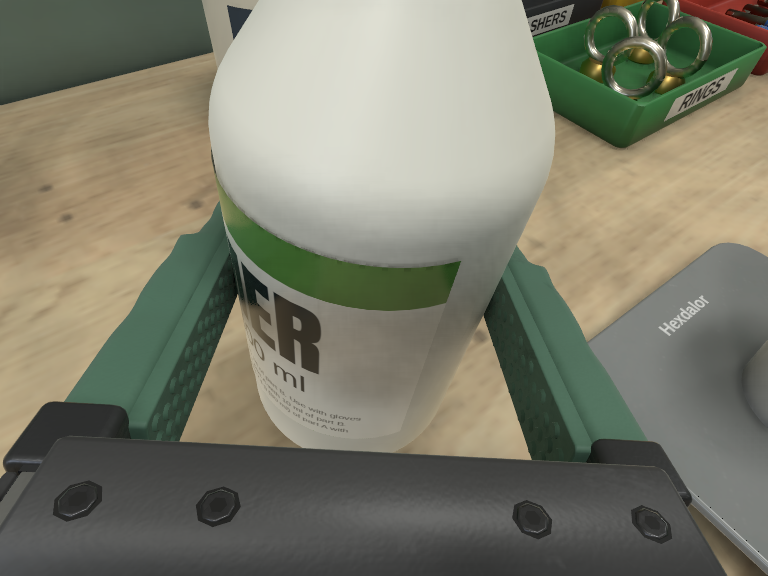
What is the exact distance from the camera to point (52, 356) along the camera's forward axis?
25.0cm

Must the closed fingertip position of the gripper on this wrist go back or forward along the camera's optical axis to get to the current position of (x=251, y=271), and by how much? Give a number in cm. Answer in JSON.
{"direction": "back", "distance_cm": 6.4}

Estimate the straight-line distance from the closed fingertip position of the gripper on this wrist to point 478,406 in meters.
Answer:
0.12

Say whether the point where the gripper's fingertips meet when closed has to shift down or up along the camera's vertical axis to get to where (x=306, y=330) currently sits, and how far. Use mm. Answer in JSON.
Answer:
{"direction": "down", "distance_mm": 33}

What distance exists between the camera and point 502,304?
0.406 feet

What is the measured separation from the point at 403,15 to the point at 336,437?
4.62 inches

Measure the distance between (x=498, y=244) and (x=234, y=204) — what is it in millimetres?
51

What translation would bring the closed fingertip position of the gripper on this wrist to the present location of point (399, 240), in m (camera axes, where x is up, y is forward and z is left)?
(-0.016, -0.086, -0.009)

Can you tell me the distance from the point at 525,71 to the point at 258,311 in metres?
0.07

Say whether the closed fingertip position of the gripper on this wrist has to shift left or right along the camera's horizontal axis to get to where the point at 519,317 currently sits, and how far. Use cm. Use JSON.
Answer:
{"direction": "right", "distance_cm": 3.8}

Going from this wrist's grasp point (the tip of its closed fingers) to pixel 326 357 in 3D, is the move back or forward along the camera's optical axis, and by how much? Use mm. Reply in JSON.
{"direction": "back", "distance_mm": 55}

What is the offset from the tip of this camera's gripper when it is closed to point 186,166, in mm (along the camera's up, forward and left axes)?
(66, 191, 140)

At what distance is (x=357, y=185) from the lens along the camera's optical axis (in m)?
0.07

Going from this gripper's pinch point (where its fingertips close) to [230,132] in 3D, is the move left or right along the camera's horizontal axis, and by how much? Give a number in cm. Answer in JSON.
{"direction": "left", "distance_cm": 2.0}

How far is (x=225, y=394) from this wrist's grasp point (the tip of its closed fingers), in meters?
0.13

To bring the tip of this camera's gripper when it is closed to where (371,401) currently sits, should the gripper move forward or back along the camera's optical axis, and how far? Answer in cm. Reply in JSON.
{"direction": "back", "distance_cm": 3.9}

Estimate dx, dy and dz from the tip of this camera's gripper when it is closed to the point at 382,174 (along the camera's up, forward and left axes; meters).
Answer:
(-0.006, -0.092, -0.006)

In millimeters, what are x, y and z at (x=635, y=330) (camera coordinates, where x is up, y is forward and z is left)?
(-22, 253, -132)

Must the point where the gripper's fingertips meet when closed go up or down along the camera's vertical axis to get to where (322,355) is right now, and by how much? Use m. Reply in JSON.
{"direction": "down", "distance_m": 0.039}

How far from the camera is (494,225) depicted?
8.6cm
